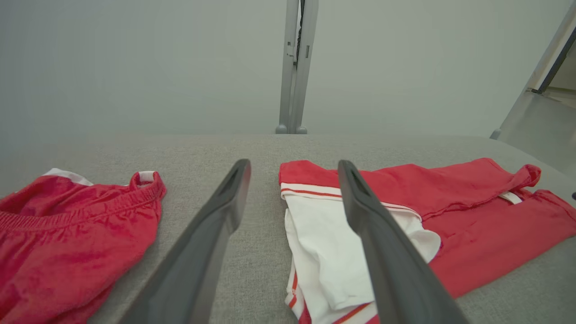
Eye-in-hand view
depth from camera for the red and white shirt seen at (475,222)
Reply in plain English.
From the look of it, the red and white shirt seen at (475,222) is 10.4 inches from the camera.
